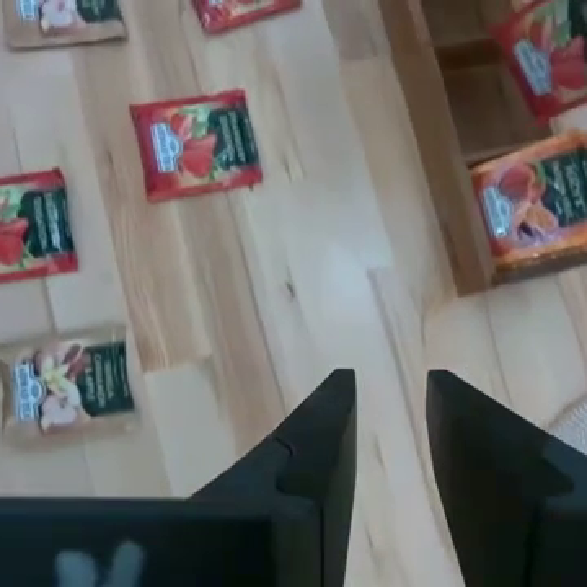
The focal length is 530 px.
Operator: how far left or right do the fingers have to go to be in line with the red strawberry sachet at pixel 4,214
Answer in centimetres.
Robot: Left by 21.8 centimeters.
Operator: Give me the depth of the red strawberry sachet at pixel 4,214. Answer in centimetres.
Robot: ~32.2 centimeters.
